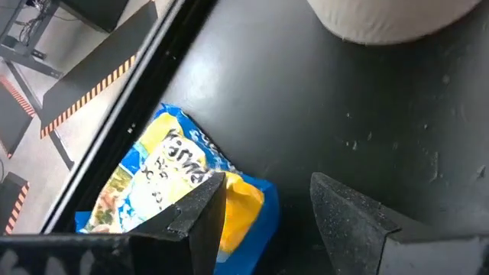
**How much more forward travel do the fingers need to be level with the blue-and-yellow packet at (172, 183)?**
around 25 millimeters

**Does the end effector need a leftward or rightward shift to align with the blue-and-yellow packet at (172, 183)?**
left

